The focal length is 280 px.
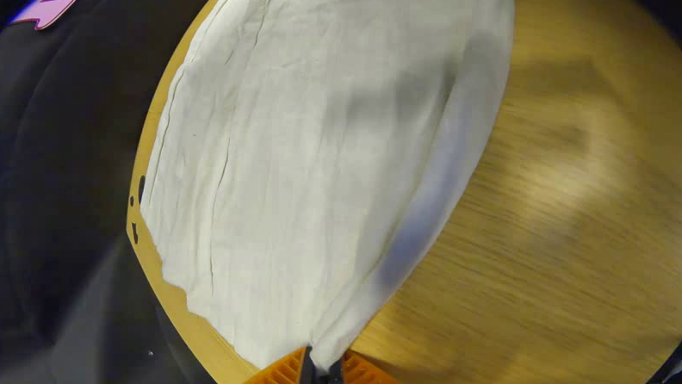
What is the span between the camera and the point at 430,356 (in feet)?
0.31

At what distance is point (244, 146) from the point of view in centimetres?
19.0

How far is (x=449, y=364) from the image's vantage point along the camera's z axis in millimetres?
89

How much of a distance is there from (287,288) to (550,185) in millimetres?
146

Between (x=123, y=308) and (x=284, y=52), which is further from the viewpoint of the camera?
(x=123, y=308)

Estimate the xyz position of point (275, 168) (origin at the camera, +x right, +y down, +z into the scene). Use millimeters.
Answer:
(-40, -17, 166)

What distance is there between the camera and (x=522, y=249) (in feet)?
0.27

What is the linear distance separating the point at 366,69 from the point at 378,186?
2.79 inches

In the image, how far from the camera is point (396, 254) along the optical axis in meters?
0.11

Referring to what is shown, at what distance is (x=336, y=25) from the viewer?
147 mm

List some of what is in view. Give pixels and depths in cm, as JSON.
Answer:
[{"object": "wooden table", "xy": [558, 196], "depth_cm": 7.7}]

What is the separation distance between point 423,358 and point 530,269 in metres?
0.06

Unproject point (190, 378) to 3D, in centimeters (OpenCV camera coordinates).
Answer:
(-34.6, 46.7, 41.8)

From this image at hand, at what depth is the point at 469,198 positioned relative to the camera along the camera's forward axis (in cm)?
9.9

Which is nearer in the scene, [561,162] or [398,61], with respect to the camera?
[561,162]

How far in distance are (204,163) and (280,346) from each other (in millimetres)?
185

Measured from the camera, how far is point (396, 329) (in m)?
0.11

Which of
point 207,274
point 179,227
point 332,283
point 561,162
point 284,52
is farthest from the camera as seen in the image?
point 179,227
